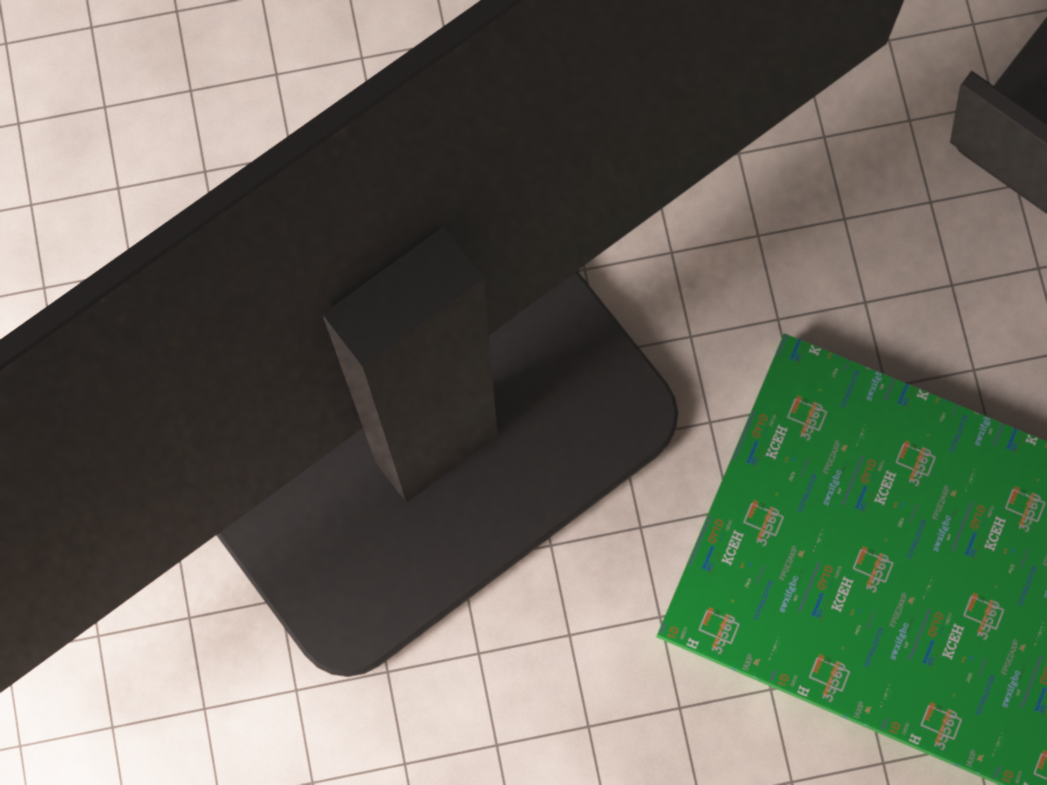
Measured from the camera, the monitor near (388, 327) is 78 centimeters away.
Measured from the camera, point (40, 103) is 110 centimeters away.
Measured from the camera, point (910, 408) is 105 centimeters away.
Measured from the camera, point (885, 680) is 102 centimeters away.
